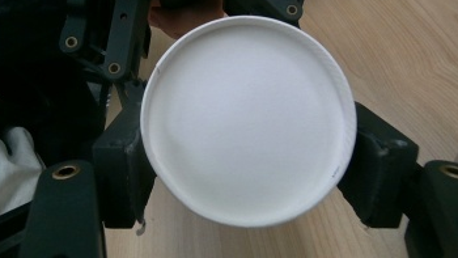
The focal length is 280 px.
camera range to the white paper cup at (x=247, y=108):
8 cm
the white paper cup at (x=247, y=108) breadth:
6 cm
